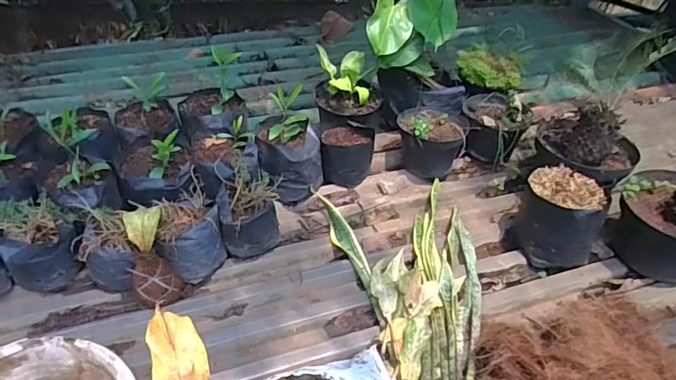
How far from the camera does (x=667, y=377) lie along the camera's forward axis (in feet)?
2.33

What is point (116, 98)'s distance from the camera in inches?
55.22

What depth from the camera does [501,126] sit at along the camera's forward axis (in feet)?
4.02

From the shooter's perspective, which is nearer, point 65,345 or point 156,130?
point 65,345

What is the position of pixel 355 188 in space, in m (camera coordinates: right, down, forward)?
(0.041, -0.005, 1.191)

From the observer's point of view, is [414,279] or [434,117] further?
[434,117]

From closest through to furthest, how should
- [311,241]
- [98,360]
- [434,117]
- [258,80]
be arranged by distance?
[98,360], [311,241], [434,117], [258,80]

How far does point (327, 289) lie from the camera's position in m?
0.96

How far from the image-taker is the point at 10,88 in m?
1.40

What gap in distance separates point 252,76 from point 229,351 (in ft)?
3.09

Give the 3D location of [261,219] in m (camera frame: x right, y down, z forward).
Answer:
(-0.150, 0.057, 0.969)

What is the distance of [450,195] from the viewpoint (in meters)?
1.13

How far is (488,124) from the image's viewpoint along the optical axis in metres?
1.26

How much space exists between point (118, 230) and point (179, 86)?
0.67 m

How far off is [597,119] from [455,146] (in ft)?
0.97

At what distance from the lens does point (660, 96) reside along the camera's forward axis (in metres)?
1.53

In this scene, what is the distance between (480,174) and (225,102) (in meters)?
0.64

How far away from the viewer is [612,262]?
104.8 centimetres

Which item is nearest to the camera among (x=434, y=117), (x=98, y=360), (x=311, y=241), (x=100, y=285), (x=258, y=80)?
(x=98, y=360)

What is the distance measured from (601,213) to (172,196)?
82.7 cm

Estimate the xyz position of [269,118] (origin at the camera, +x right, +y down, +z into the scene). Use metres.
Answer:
(-0.162, -0.169, 1.160)

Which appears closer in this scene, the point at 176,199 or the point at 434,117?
the point at 176,199

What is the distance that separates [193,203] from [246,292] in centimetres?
20.6
